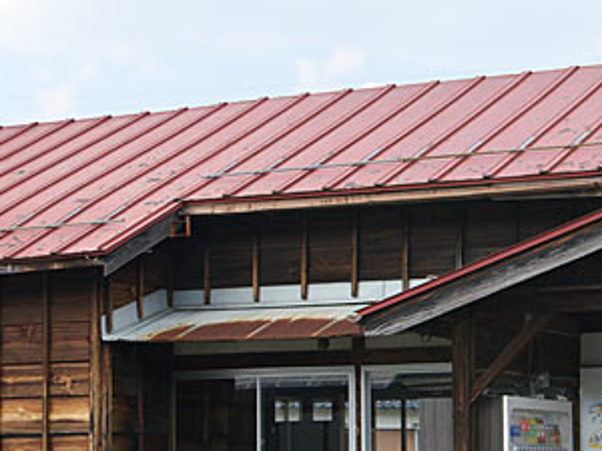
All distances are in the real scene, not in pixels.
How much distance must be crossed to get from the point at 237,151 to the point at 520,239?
385 centimetres

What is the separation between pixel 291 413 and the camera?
49.7 feet

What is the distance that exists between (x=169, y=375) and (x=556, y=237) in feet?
16.6

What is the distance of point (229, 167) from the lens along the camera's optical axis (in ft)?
53.8

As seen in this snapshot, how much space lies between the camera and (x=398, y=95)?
707 inches

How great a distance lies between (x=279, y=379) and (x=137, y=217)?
1.91 metres

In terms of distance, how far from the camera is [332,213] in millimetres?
15055

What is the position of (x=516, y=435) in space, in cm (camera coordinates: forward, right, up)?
(1282, 163, -160)

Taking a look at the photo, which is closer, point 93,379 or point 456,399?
point 456,399

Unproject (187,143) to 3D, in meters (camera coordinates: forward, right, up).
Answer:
(17.87, -1.16, 0.85)

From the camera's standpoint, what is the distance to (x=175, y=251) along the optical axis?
15.8 metres

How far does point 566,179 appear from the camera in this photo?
13406mm

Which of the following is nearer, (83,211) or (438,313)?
(438,313)

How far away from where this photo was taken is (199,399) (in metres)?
15.7

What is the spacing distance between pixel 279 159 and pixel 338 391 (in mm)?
2512

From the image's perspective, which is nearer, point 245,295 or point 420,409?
point 420,409

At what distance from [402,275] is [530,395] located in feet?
5.74

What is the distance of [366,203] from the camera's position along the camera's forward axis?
1420 cm

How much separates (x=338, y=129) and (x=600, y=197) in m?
3.93

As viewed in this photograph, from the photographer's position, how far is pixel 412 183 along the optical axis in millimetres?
14211

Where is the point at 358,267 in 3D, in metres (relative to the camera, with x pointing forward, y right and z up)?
(14.84, 0.50, -0.37)
